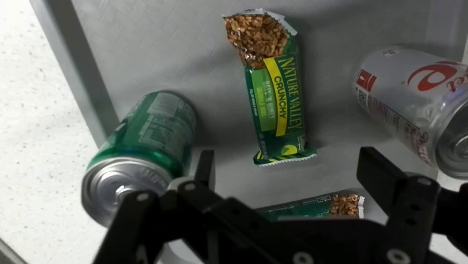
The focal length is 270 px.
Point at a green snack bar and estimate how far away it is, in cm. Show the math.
Location: (260, 32)
Edges: (247, 90), (301, 79)
Span in the image = sqrt((301 - 247)^2 + (90 - 79)^2) = 55 px
True span: about 4.2 cm
Depth = focal length * true span / span in the image = 270 * 4.2 / 55 = 20.6 cm
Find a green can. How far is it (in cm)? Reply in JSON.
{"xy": [142, 158], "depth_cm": 13.8}
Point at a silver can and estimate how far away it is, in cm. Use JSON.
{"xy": [410, 84], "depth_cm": 15.8}
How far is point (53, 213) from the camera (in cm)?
29.0
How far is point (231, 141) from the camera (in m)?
0.252
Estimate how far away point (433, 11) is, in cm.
20.4
